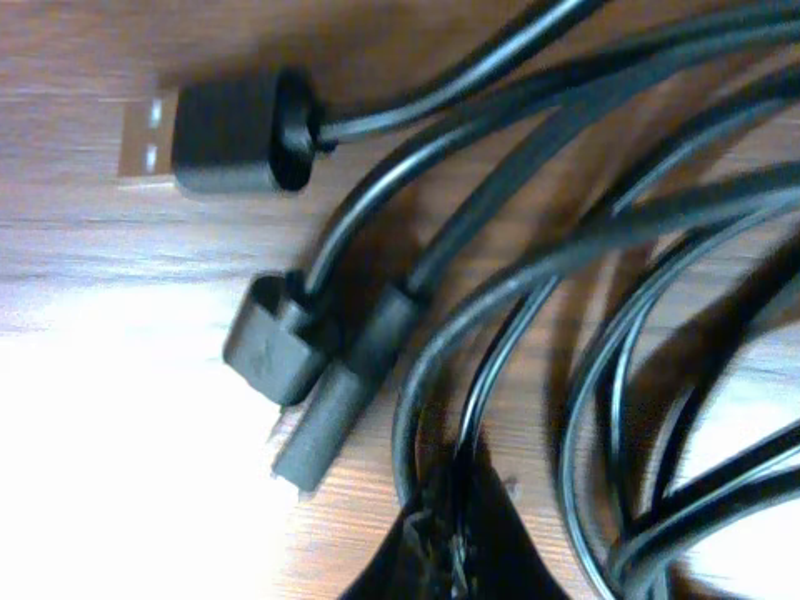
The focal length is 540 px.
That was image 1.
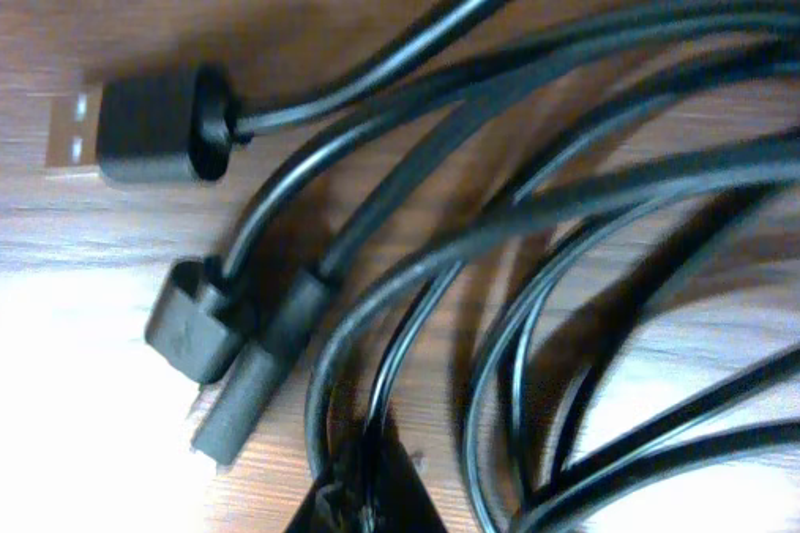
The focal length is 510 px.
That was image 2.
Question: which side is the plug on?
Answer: left

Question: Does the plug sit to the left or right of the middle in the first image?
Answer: left

